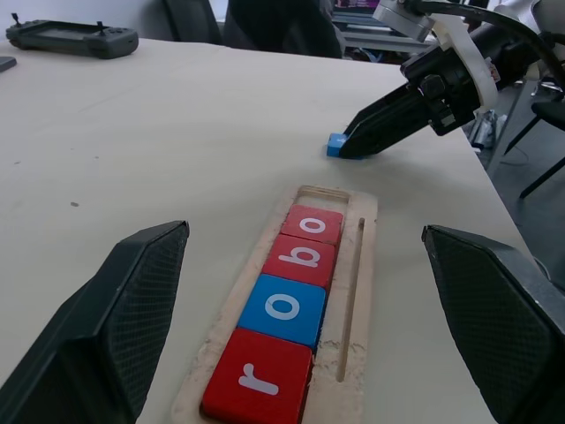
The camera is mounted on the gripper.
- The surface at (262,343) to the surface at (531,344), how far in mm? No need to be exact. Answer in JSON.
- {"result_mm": 86}
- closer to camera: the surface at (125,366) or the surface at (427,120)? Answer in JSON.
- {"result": "surface at (125,366)"}
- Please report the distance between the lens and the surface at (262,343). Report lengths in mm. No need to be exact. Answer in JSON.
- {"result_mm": 125}
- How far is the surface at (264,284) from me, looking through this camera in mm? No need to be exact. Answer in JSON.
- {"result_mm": 151}
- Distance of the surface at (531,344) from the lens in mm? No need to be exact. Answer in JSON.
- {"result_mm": 60}
